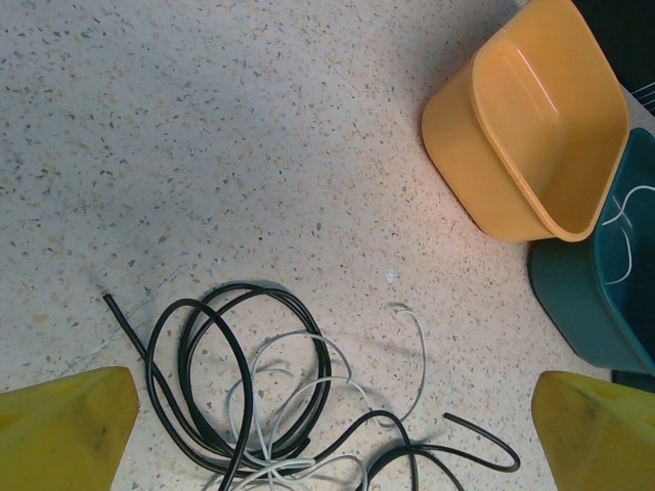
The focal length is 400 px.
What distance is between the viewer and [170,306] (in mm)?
194

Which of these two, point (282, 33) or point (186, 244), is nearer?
point (186, 244)

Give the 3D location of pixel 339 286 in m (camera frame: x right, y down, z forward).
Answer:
(0.007, 0.027, 0.253)

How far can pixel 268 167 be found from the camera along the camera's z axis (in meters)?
0.245

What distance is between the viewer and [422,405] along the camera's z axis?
26.9 cm

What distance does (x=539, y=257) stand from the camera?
35.0cm

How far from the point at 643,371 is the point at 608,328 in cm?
5.1

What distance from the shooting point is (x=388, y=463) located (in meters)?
0.237

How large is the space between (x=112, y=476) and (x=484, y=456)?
0.919 feet

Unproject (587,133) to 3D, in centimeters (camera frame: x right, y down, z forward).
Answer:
(27.6, -11.8, 41.8)

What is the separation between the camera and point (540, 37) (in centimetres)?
40.4

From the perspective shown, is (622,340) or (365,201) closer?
(365,201)

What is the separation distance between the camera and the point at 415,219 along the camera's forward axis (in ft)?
0.989

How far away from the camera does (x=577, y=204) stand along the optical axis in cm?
33.8

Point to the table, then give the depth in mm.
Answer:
(205, 123), 229 mm

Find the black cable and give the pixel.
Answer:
(194, 348)

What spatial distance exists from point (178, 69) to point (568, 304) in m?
0.341

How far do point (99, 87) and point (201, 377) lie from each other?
0.157m

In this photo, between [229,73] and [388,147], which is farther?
[388,147]
